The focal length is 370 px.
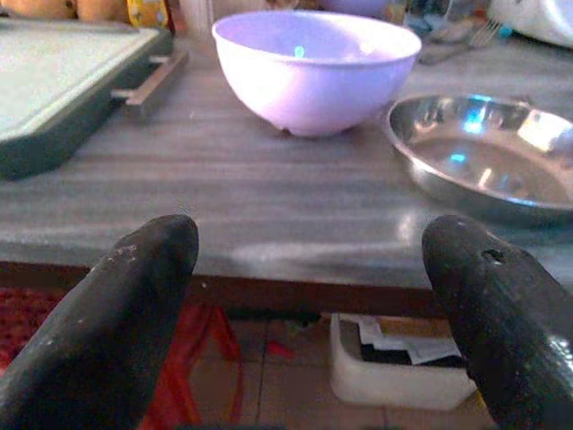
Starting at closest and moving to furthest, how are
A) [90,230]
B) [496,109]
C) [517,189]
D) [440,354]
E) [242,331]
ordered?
[90,230], [517,189], [496,109], [440,354], [242,331]

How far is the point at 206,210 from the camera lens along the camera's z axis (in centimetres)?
19.7

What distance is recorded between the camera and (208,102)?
0.965 ft

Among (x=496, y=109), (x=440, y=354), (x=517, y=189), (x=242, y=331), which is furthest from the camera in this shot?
(x=242, y=331)

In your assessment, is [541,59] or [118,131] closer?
[118,131]

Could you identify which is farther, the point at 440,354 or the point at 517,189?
the point at 440,354

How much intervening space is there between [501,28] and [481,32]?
51mm

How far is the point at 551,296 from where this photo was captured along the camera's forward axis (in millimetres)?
63

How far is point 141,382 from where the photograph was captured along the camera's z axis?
0.067m

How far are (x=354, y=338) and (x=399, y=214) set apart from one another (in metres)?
0.562

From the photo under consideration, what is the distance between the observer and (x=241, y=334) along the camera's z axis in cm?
89.7

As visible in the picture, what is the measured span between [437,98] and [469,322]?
8.92 inches

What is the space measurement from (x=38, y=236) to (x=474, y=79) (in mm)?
409

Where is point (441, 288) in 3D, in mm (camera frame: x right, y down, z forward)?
(35, 18, 87)

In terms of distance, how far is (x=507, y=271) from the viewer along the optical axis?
7.0 cm

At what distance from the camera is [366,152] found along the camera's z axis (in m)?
0.247

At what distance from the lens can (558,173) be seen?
227 mm

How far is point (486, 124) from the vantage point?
26.0 cm

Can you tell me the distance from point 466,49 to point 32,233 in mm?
499

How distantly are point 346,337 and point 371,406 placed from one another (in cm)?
22.0

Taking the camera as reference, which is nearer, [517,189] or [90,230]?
[90,230]

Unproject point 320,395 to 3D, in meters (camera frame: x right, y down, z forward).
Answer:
(0.058, 0.409, 0.817)

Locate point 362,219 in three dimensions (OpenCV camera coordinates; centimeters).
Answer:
(3.7, 0.3, 19.6)
